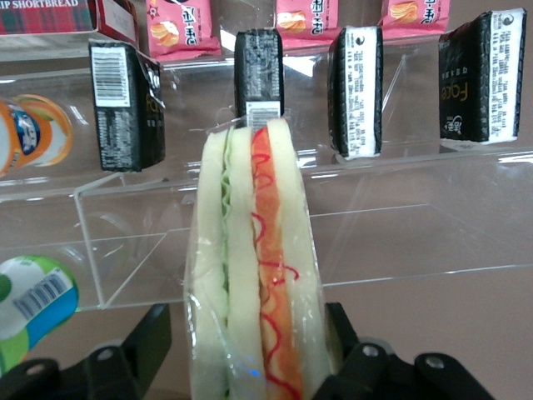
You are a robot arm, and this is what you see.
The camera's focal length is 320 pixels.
In the wrist camera image, what side-to-side and up-down translation aligns the tool tip with the sandwich at column 254, row 275? Answer in inches. No need to be exact.
right by 0 inches, up by 1 inch
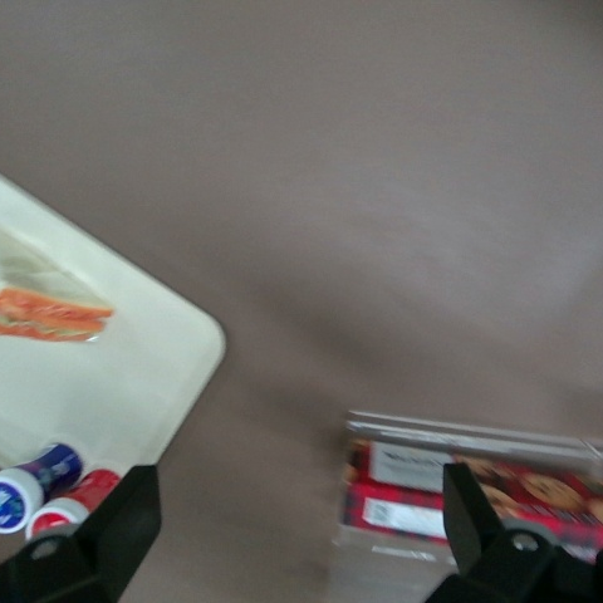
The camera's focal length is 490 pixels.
In the wrist camera image, what side-to-side and up-down translation aligns the tool tip with the sandwich at column 39, row 303? Answer in inches. No need to be exact.
left by 10 inches, up by 1 inch
